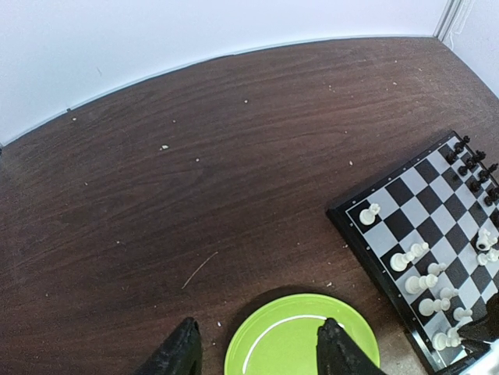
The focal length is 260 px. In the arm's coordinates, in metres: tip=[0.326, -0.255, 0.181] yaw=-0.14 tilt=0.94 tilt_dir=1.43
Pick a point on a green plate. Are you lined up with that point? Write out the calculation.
Green plate: pixel (274, 343)
Spot straight below the gripper: (258, 330)
Gap right in the image ≈ 0.016 m
Gap up in the image ≈ -0.013 m
Image right, in the arm's axes = (cos(yaw), sin(yaw)) = (cos(-0.14), sin(-0.14)) = (0.990, -0.140)
Image up, in the arm's axes = (-sin(yaw), cos(yaw)) = (0.140, 0.990)
Move = gap right * image right + gap up * image up = 0.016 * (0.990, -0.140) + (-0.013) * (0.140, 0.990) = (0.014, -0.015) m
Goal = tip + move = (0.326, -0.255) + (0.014, -0.015) = (0.340, -0.270) m
Distance to move = sqrt(0.014^2 + (-0.015)^2) = 0.021 m
Lined up (within 0.02 m)? 0.021 >= 0.02, so no
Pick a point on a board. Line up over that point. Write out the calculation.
Board: pixel (429, 203)
Spot straight below the gripper: (258, 330)
Gap right in the image ≈ 0.215 m
Gap up in the image ≈ 0.132 m
Image right, in the arm's axes = (cos(yaw), sin(yaw)) = (cos(-0.14), sin(-0.14)) = (0.990, -0.140)
Image up, in the arm's axes = (-sin(yaw), cos(yaw)) = (0.140, 0.990)
Move = gap right * image right + gap up * image up = 0.215 * (0.990, -0.140) + 0.132 * (0.140, 0.990) = (0.231, 0.101) m
Goal = tip + move = (0.326, -0.255) + (0.231, 0.101) = (0.557, -0.154) m
Distance to move = sqrt(0.231^2 + 0.101^2) = 0.252 m
Lined up already (within 0.02 m)? 0.252 >= 0.02, so no
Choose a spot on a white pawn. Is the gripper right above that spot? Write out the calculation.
White pawn: pixel (368, 215)
Spot straight below the gripper: (258, 330)
Gap right in the image ≈ 0.121 m
Gap up in the image ≈ 0.116 m
Image right, in the arm's axes = (cos(yaw), sin(yaw)) = (cos(-0.14), sin(-0.14)) = (0.990, -0.140)
Image up, in the arm's axes = (-sin(yaw), cos(yaw)) = (0.140, 0.990)
Move = gap right * image right + gap up * image up = 0.121 * (0.990, -0.140) + 0.116 * (0.140, 0.990) = (0.136, 0.098) m
Goal = tip + move = (0.326, -0.255) + (0.136, 0.098) = (0.462, -0.157) m
Distance to move = sqrt(0.136^2 + 0.098^2) = 0.168 m
Lined up (within 0.02 m)? 0.168 >= 0.02, so no
